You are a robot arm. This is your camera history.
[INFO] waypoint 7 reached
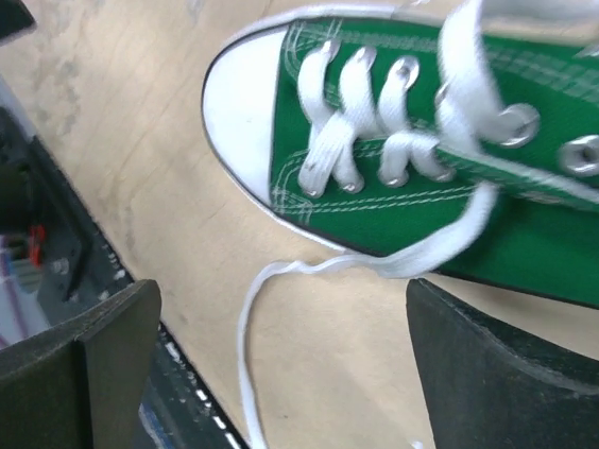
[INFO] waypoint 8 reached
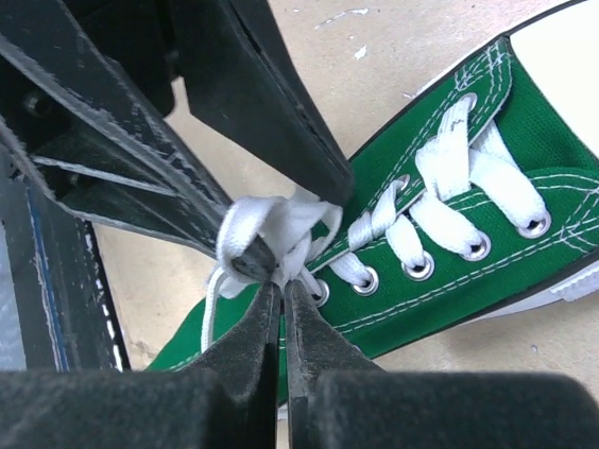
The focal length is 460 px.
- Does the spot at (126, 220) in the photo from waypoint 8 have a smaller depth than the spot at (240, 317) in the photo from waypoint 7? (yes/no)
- Yes
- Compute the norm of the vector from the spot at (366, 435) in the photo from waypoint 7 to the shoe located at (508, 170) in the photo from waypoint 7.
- 0.151 metres
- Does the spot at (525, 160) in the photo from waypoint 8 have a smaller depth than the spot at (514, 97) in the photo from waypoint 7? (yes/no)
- No
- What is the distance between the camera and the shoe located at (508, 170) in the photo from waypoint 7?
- 0.114 metres
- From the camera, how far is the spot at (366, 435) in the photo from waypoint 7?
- 0.213 metres
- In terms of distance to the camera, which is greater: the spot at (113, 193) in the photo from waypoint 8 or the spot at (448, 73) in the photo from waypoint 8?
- The spot at (448, 73) in the photo from waypoint 8
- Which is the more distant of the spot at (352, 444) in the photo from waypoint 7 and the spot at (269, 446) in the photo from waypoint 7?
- The spot at (269, 446) in the photo from waypoint 7
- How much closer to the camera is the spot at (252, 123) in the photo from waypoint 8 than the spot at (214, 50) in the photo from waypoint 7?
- 0.098 metres
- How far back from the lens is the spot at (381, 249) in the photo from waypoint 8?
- 0.146 metres
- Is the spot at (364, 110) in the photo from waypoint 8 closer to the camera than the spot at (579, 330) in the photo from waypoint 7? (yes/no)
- No
